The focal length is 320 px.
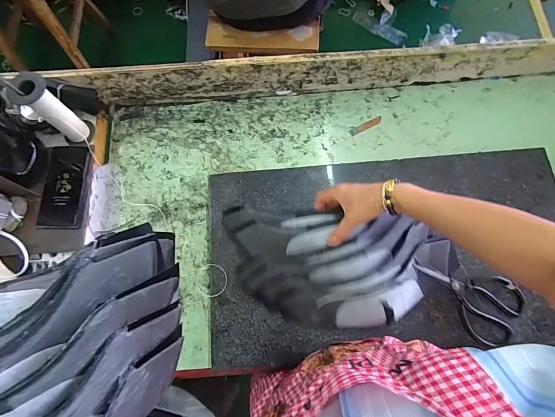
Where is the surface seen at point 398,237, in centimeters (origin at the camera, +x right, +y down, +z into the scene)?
(19.3, 4.6, 50.1)

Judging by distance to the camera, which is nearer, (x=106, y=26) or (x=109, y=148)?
(x=109, y=148)

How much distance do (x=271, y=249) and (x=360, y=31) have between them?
1.568 meters

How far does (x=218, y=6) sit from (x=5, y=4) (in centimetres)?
140.2

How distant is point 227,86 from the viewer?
0.644 m

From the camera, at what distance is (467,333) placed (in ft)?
1.665

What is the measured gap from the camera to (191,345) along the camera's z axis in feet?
1.778

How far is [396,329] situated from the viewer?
0.513 m

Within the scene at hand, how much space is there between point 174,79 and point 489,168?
2.039ft

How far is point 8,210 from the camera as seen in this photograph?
1.808 feet

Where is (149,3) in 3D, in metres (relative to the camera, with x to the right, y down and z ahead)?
(-0.705, -1.131, 1.742)

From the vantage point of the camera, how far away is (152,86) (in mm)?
627

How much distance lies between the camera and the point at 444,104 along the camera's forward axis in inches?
26.02

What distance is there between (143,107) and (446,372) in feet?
2.290

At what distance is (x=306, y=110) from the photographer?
66.5 centimetres

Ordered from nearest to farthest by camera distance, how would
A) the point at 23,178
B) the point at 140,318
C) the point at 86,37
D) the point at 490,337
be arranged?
the point at 140,318 < the point at 490,337 < the point at 23,178 < the point at 86,37

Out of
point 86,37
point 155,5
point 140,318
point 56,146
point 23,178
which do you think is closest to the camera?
point 140,318

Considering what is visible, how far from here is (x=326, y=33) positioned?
1.702 metres

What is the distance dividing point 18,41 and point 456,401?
215.4 centimetres

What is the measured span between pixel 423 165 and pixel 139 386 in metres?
0.556

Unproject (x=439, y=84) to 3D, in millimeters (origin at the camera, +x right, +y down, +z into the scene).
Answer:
(350, -267, 680)

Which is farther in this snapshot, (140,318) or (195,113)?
(195,113)

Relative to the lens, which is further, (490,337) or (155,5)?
(155,5)
